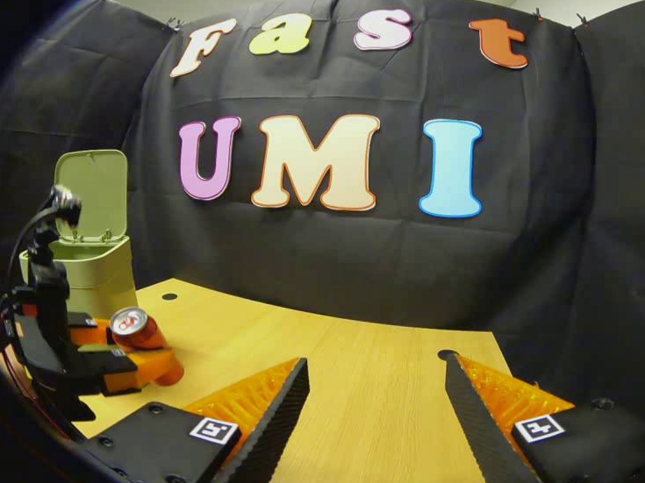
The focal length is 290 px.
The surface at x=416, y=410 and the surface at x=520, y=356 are 53 cm apart.
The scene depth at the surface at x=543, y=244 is 61 cm.
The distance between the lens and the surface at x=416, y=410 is 38 cm.
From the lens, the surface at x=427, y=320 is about 73 cm away.
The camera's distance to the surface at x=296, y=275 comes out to 83 cm.
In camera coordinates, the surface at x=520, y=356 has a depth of 66 cm.
